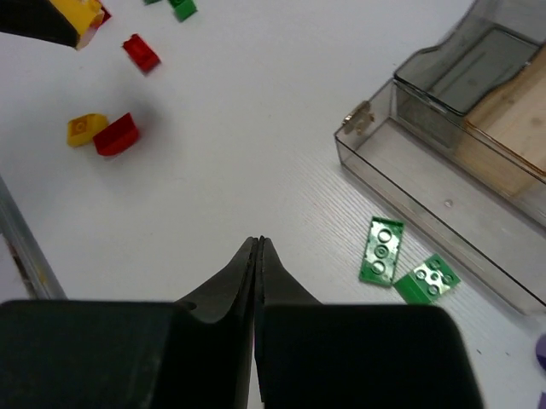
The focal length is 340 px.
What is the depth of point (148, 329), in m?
0.032
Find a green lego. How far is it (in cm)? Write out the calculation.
Location: (432, 279)
Opposite edges: (404, 299), (449, 266)
Size in the image = √((449 - 404)² + (299 - 266)²) = 56 px
True size ≈ 4.9 cm
Depth = focal length · true size / size in the image = 340 · 4.9 / 56 = 29.8 cm
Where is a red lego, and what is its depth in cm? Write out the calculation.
Location: (120, 135)
Opposite edges: (97, 150), (135, 125)
Size in the image = √((135 - 97)² + (150 - 125)²) = 45 px
True size ≈ 6.3 cm
Depth = focal length · true size / size in the image = 340 · 6.3 / 45 = 47.6 cm
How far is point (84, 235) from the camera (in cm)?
44.1
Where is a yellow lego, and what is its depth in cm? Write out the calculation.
Location: (84, 127)
Opposite edges: (68, 135), (107, 122)
Size in the image = √((107 - 68)² + (135 - 122)²) = 41 px
True size ≈ 5.9 cm
Depth = focal length · true size / size in the image = 340 · 5.9 / 41 = 48.9 cm
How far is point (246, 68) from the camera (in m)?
0.447
